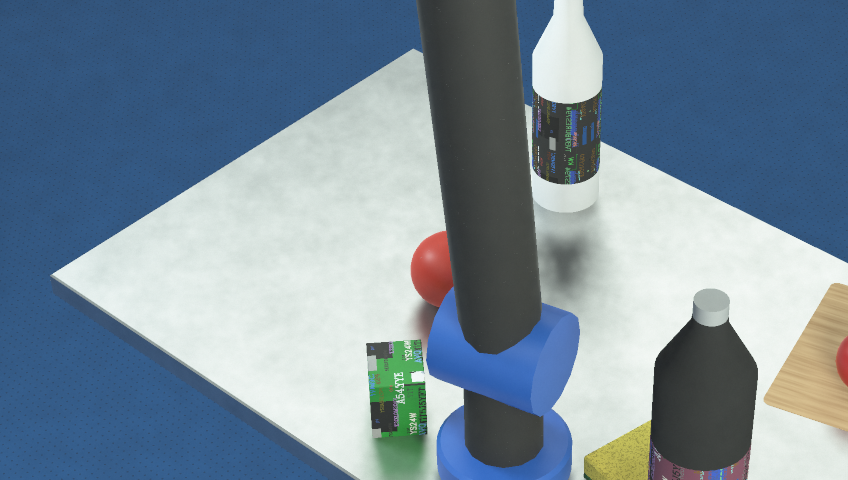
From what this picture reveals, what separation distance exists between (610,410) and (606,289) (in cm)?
18.6

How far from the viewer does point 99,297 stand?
7.089 feet

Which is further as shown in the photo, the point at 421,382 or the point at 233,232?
the point at 233,232

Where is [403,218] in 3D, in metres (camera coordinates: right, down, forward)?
(-0.023, -0.024, 2.251)

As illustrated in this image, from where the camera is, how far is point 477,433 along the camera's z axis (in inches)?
74.13

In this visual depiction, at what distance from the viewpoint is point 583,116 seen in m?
2.170

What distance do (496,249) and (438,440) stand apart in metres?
0.297

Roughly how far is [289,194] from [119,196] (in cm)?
154.1

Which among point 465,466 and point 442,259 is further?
point 442,259

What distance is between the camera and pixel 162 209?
2.277 m

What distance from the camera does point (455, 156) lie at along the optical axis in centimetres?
163.0

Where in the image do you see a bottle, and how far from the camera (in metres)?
(703, 398), 1.670 metres

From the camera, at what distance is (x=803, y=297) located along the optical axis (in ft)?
6.974

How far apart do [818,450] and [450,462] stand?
362mm

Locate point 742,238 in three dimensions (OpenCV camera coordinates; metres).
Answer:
(0.351, -0.002, 2.205)

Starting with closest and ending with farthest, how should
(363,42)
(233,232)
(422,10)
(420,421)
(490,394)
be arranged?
(422,10), (490,394), (420,421), (233,232), (363,42)

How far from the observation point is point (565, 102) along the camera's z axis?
2155 mm

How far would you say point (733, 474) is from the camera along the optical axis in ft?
5.688
